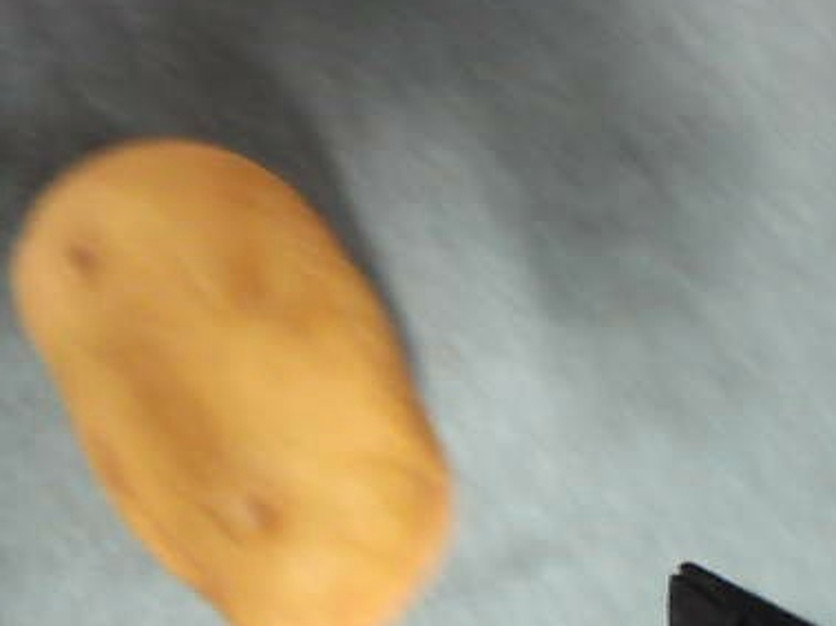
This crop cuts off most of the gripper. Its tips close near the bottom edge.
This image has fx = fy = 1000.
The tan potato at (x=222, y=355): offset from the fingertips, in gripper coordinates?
left by 17mm, up by 25mm, forward by 31mm
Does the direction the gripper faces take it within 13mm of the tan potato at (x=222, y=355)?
no
